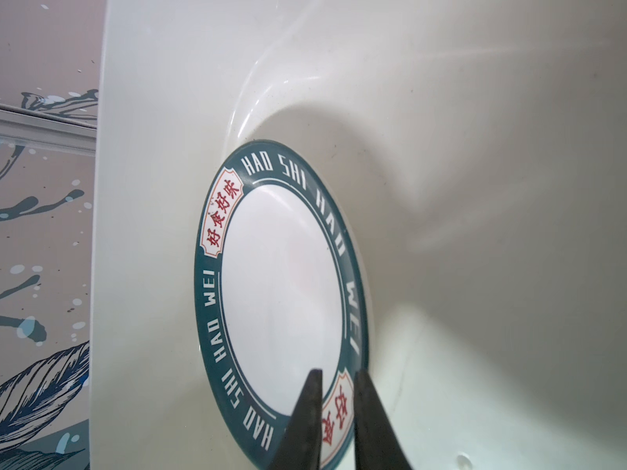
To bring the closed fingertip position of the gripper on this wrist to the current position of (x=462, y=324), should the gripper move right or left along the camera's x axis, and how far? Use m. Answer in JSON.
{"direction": "right", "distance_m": 0.049}

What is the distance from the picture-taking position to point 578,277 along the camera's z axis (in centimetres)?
7.0

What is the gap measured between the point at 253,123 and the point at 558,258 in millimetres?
186

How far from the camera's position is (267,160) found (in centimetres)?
15.3

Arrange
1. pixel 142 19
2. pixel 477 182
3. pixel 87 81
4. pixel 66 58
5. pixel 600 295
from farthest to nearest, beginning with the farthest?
pixel 87 81, pixel 66 58, pixel 142 19, pixel 477 182, pixel 600 295

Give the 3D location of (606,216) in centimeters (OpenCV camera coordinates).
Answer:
(8.0, -0.5, 6.5)

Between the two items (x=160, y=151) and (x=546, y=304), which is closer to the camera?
(x=546, y=304)

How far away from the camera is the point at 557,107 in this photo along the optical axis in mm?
70

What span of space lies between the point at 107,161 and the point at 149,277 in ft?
0.281

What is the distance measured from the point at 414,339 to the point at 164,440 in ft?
0.750

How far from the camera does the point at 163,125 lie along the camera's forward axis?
185mm

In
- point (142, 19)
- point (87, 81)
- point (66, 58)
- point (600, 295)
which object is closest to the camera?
point (600, 295)

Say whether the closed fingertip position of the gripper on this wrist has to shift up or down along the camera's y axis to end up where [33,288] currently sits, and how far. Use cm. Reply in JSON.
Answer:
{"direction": "down", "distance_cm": 3.0}

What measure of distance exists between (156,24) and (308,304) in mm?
159

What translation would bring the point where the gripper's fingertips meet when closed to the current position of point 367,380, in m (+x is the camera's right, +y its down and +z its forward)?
(0.010, -0.005, -0.010)

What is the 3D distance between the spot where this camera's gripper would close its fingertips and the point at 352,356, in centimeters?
2.5

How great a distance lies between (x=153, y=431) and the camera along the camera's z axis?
0.750 feet

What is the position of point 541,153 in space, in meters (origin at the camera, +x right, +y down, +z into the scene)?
(0.070, -0.023, 0.074)

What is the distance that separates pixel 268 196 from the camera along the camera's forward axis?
159 mm

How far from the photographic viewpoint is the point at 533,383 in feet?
0.259

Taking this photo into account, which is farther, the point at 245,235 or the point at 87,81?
the point at 87,81

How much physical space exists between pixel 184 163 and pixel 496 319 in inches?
8.33

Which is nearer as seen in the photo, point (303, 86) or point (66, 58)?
point (303, 86)

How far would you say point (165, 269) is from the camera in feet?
0.747

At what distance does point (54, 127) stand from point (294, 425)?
60.2 cm

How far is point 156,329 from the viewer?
0.772 ft

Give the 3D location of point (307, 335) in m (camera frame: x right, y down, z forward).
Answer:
(-0.003, 0.052, 0.147)
